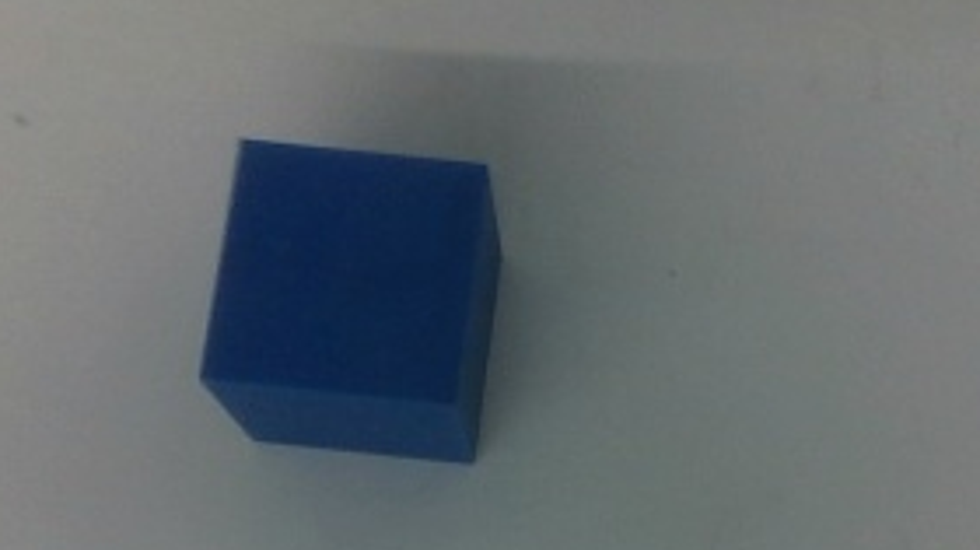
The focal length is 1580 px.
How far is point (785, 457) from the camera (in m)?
0.342
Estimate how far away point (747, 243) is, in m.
0.353
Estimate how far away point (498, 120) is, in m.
0.362
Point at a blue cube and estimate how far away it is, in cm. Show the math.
Position in the image: (344, 366)
Endpoints: (218, 286), (490, 315)
Size in pixels = √((490 − 218)² + (315 − 286)²) = 274 px
Actual size ≈ 5.2 cm
Depth = focal length × actual size ÷ size in pixels = 1580 × 5.2 ÷ 274 = 30.0 cm
